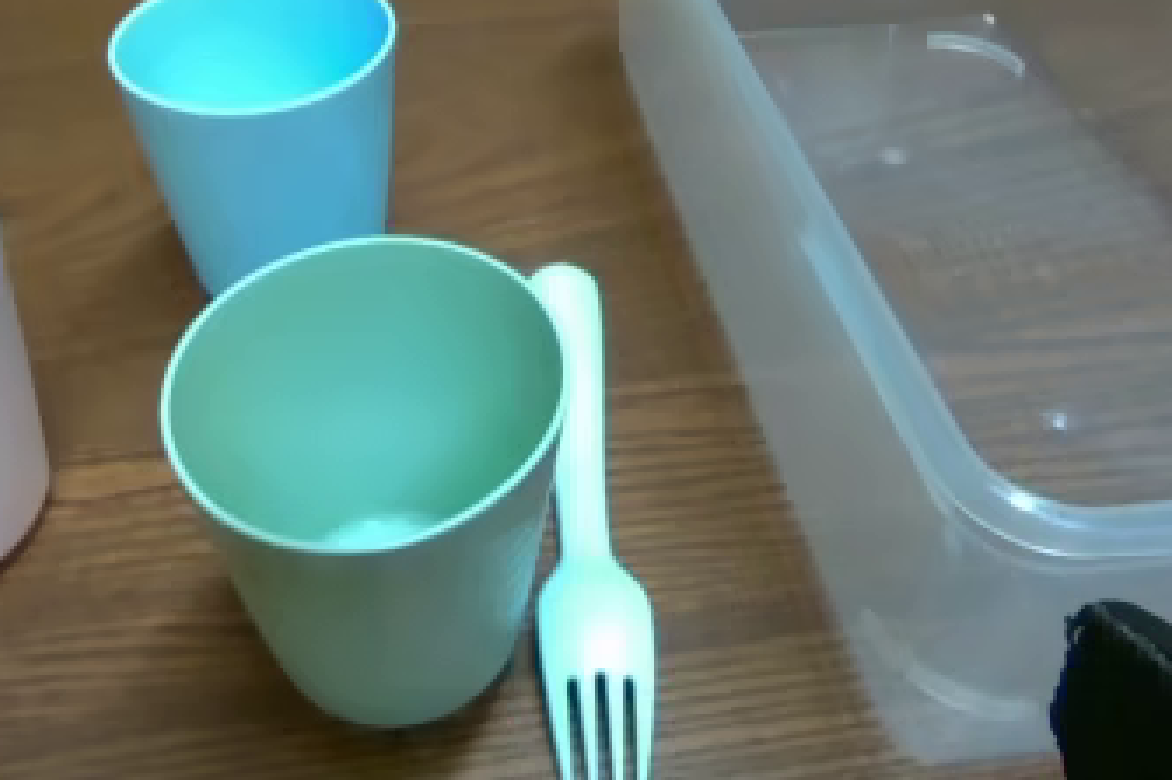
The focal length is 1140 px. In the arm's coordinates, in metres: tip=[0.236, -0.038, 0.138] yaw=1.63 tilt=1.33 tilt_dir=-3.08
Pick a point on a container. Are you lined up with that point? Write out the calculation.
Container: at (1103, 396)
Where the gripper would land if lowered straight down: below the image
Offset right in the image: about 0.164 m
Offset up in the image: about 0.163 m
Image right, in the arm's axes = (cos(yaw), sin(yaw)) = (cos(1.63), sin(1.63)) = (-0.059, 0.998)
Image up, in the arm's axes = (-sin(yaw), cos(yaw)) = (-0.998, -0.059)
Move = offset right * image right + offset up * image up = 0.164 * (-0.059, 0.998) + 0.163 * (-0.998, -0.059) = (-0.172, 0.154) m
Target = tip + move = (0.236, -0.038) + (-0.172, 0.154) = (0.064, 0.116) m
Length of the move = sqrt((-0.172)^2 + 0.154^2) = 0.231 m
Lined up (within 0.02 m)? 0.231 >= 0.02, so no
